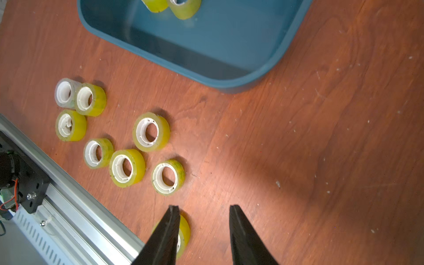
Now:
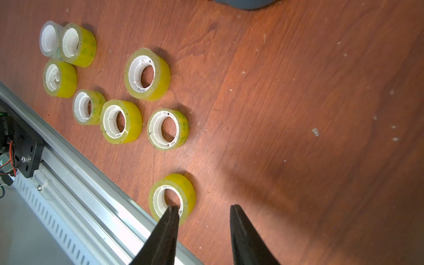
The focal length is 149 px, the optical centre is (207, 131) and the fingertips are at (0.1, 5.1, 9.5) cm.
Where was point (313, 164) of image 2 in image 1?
[278, 208]
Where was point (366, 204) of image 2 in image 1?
[314, 238]
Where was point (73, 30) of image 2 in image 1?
[88, 88]
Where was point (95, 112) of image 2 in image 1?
[105, 158]
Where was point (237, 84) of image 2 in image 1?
[222, 144]
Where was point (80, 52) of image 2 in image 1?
[93, 107]
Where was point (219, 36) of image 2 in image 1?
[208, 106]
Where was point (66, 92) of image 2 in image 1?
[76, 137]
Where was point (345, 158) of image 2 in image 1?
[298, 204]
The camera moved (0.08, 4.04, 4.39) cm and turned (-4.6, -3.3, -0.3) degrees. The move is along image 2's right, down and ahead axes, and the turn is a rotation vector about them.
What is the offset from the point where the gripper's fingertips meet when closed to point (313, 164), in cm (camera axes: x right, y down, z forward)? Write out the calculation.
Match in image 1: (278, 208)
Lens distortion: small, but non-square pixels can throw off triangulation
Depth ≈ 11.9 cm
Right of the camera ≈ 8.6 cm
Down from the camera ≈ 2.5 cm
Offset = (right, down, depth) − fingertips = (8.6, 2.5, 11.9) − (0.1, 5.1, 9.5) = (8.5, -2.6, 2.4) cm
Is that point where the fingertips would close? no
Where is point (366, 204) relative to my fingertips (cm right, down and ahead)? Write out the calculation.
Match in image 1: (314, 238)
Lens distortion: small
Corrected for the turn = (314, 238) rotated by (4.6, 3.3, 0.3) degrees = (321, 225)
Shift in x = 321 − 366 = -45 px
Pixels from centre = 321 − 207 = 114 px
Depth = (focal length × move right − pixels from centre × move ahead) / shift = (149 × 0.08 − 114 × 4.39) / (-45) = (11.92 − 500.46) / (-45) = -488.54 / (-45) = 10.9 cm
Right of the camera ≈ 11.7 cm
Down from the camera ≈ 5.0 cm
Offset = (right, down, depth) − fingertips = (11.7, 5.0, 10.9) − (0.1, 5.1, 9.5) = (11.6, -0.1, 1.4) cm
Is that point where the fingertips would close? no
